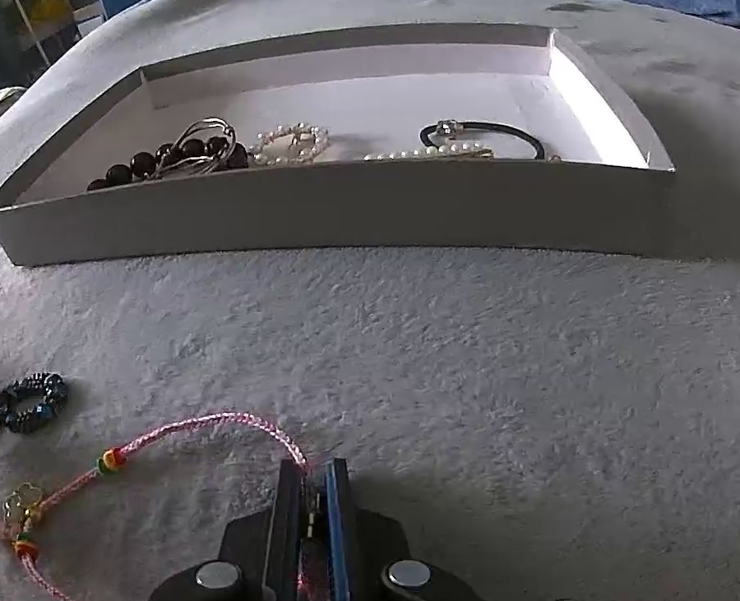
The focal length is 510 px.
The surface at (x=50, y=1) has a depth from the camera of 60.5 inches.
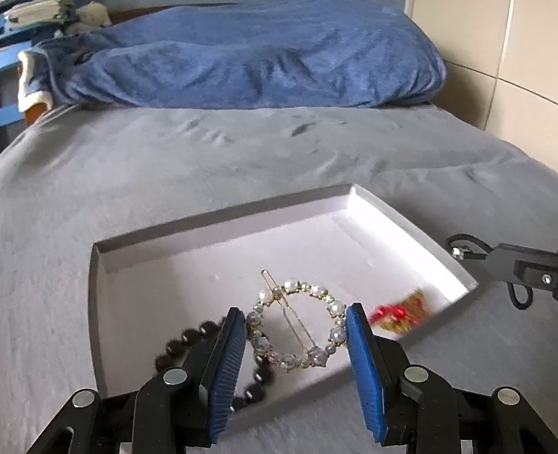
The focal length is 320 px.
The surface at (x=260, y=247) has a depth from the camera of 12.4 inches.
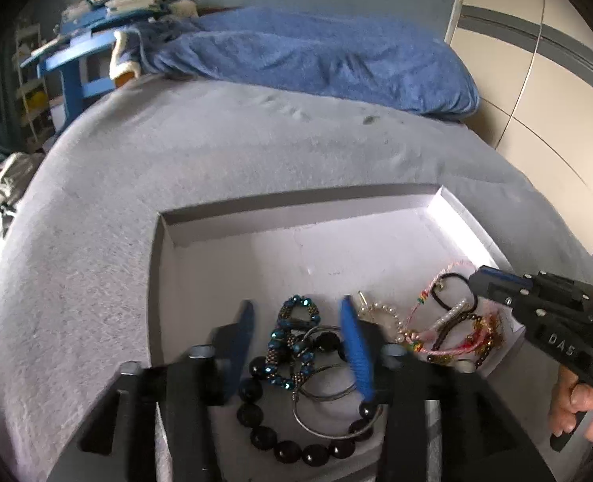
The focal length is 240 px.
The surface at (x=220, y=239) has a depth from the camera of 7.5 inches.
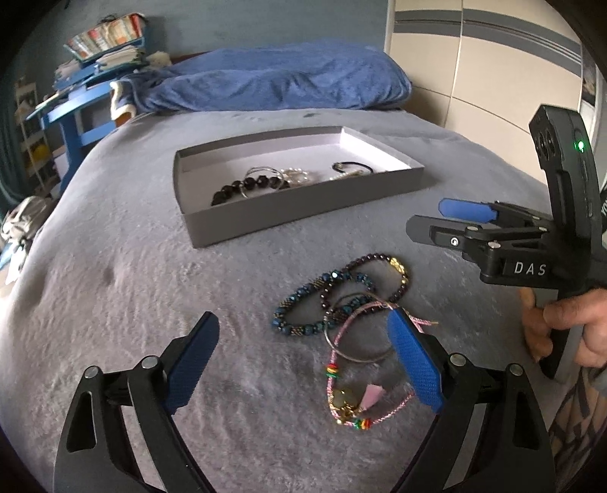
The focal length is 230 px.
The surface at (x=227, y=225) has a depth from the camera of 7.2 inches.
